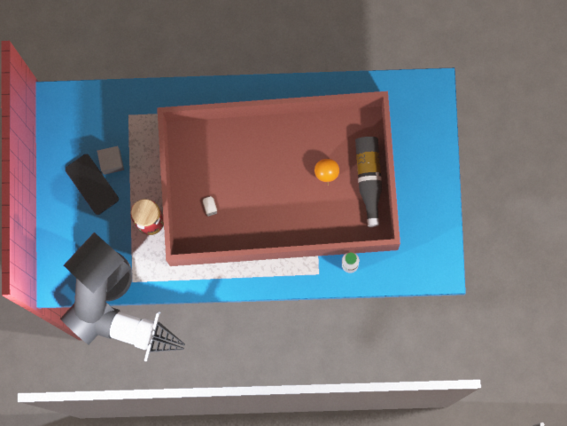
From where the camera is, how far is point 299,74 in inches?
172.02

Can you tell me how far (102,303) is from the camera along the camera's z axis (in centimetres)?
405.0

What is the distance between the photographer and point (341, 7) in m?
5.328

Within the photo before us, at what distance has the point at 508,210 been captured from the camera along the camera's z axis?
17.086ft

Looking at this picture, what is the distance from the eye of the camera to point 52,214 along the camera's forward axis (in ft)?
14.183

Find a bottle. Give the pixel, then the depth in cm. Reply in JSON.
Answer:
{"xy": [369, 176], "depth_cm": 425.6}

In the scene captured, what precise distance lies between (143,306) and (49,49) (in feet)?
2.956

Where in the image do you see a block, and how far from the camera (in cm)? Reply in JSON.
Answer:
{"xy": [110, 160], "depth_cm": 428.7}

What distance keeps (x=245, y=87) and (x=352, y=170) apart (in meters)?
0.363

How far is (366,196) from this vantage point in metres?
4.258

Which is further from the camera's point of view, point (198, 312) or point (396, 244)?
point (198, 312)

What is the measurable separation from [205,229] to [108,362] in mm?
1016

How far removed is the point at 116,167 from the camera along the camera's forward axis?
4283mm

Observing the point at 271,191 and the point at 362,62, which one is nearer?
the point at 271,191

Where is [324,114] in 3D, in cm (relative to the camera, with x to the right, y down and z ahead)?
(11.0, -26.0, 434.7)

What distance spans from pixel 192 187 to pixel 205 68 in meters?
1.061

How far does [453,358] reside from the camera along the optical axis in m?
5.135

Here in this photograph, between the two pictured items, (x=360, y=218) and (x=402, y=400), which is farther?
(x=402, y=400)

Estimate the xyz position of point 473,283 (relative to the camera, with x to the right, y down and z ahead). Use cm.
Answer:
(60.1, 22.3, 517.2)
